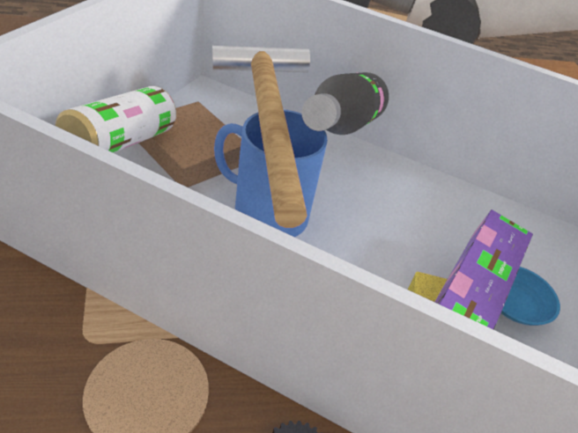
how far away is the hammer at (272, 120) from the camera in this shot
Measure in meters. 0.481
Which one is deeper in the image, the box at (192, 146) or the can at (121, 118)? box
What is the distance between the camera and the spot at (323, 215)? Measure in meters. 0.606
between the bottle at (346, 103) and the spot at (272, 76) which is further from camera spot at (272, 76)
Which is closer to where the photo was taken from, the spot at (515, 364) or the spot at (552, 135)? spot at (515, 364)
